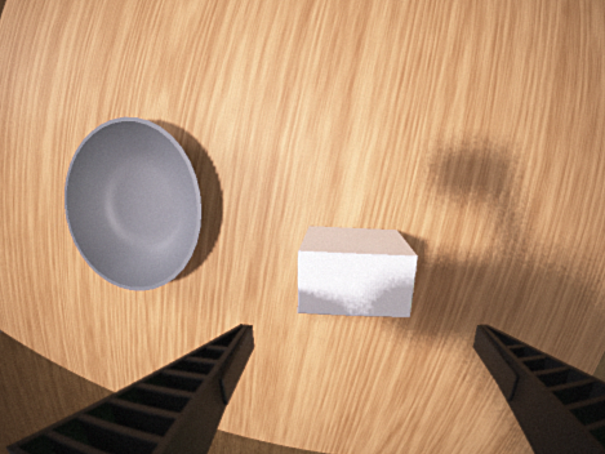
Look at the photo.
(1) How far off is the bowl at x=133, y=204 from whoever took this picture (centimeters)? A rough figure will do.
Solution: about 25 centimeters
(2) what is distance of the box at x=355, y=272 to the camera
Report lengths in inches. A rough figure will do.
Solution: about 7 inches
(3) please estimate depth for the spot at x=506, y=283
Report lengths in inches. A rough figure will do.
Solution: about 9 inches
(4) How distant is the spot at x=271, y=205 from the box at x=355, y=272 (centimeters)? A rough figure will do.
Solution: about 9 centimeters
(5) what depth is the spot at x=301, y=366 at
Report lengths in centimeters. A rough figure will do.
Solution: about 27 centimeters
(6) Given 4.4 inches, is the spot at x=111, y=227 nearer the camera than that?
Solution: no
